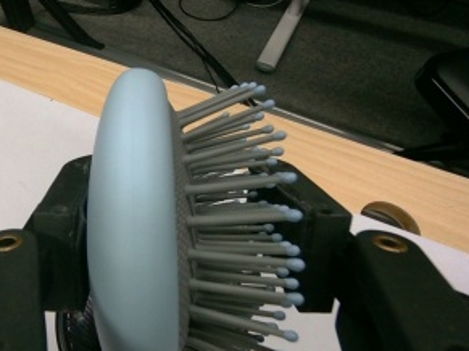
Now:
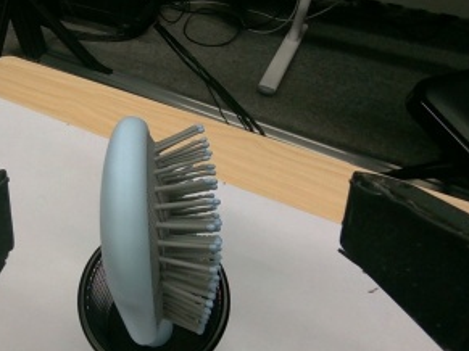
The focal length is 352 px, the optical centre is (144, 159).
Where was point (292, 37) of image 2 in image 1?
[292, 12]
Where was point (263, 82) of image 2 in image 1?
[262, 59]
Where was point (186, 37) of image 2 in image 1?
[181, 11]
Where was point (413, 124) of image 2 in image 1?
[415, 104]
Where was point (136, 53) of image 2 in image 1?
[129, 28]
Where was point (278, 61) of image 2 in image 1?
[277, 37]
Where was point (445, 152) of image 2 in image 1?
[455, 132]
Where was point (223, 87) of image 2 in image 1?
[220, 64]
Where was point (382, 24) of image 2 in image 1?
out of view
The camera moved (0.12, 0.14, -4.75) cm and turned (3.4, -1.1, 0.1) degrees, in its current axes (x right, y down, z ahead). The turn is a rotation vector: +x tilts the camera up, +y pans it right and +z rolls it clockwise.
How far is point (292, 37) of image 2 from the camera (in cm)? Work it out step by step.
Same point in image 1: (292, 12)
Lens distortion: small
Corrected for the turn = (292, 12) rotated by (-3.4, 1.1, -0.1) degrees = (296, 35)
Parallax in x = 296 - 292 = 4 px, too small to triangulate
Depth ≈ 150.3 cm
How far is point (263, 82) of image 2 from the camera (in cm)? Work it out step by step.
Same point in image 1: (262, 59)
Lens distortion: small
Corrected for the turn = (262, 59) rotated by (-3.4, 1.1, -0.1) degrees = (268, 80)
Parallax in x = 268 - 263 = 5 px, too small to triangulate
Depth ≈ 136.1 cm
